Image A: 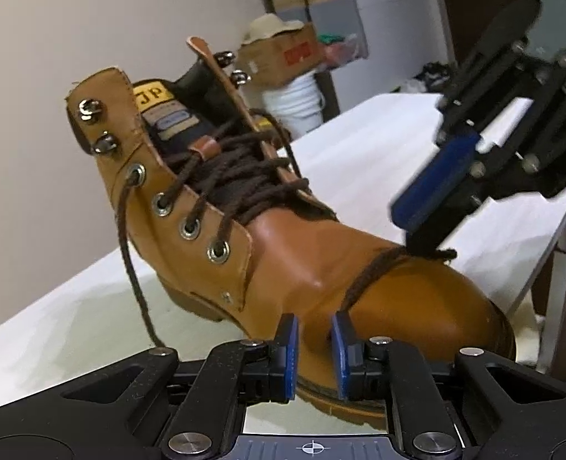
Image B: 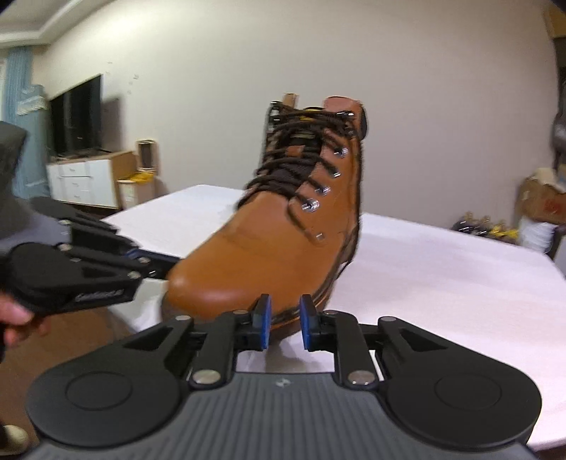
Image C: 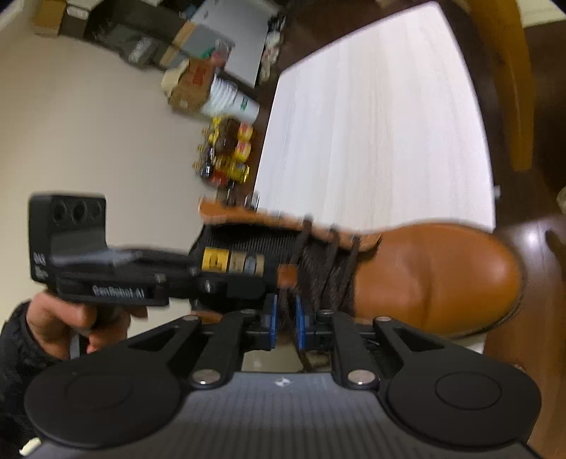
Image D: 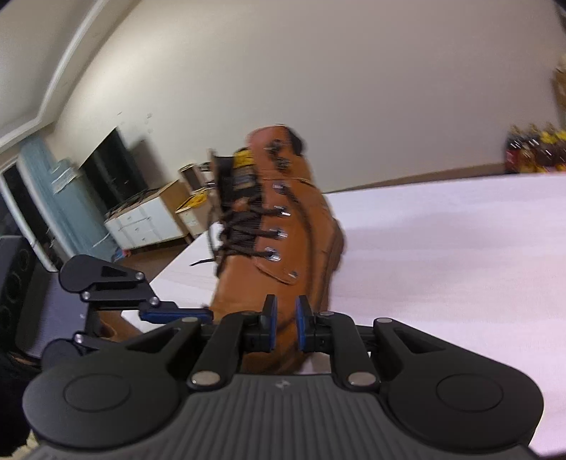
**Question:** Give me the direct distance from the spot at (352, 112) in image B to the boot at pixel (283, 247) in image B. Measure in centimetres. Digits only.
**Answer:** 14

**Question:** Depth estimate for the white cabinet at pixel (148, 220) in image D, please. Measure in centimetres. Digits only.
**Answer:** 249

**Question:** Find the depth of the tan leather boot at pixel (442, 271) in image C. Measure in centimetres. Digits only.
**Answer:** 17

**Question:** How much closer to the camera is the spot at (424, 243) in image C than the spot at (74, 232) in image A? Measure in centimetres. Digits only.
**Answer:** 150

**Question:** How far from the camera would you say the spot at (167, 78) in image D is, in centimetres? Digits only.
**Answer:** 180

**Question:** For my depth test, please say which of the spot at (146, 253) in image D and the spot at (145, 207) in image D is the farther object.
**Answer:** spot at (146, 253) in image D

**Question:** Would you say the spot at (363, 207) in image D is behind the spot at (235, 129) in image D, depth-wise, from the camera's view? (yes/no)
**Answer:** no

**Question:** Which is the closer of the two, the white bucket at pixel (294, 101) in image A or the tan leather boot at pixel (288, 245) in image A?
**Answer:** tan leather boot

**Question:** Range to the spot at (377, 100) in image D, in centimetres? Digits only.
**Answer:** 140

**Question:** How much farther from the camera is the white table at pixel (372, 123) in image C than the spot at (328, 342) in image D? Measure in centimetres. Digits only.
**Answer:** 24

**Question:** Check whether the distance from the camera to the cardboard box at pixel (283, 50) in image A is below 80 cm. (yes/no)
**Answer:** no

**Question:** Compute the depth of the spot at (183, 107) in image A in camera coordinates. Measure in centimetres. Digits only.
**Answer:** 25

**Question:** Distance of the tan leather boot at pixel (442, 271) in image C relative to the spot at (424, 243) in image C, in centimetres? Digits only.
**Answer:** 3

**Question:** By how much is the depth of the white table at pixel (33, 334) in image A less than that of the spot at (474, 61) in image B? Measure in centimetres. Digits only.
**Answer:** 65

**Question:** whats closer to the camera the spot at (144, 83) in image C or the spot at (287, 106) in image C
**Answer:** spot at (287, 106) in image C

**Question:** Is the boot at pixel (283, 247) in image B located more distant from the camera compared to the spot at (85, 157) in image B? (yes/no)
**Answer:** no

